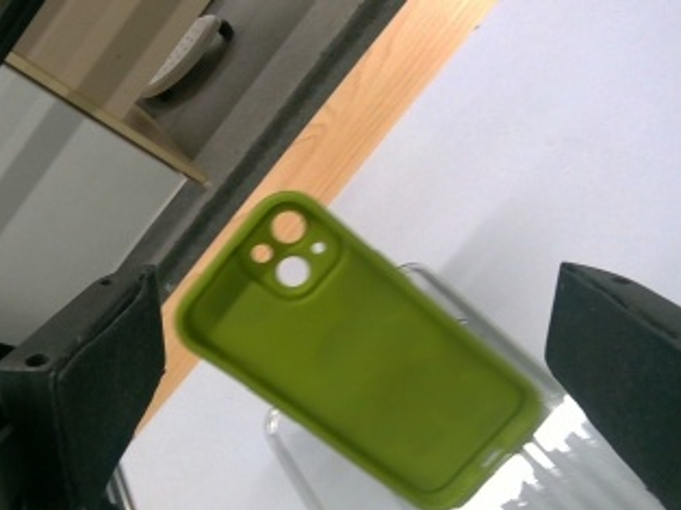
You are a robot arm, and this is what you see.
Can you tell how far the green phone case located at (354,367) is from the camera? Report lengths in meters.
0.199 meters or so.
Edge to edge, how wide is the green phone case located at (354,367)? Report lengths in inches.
About 3.0 inches.
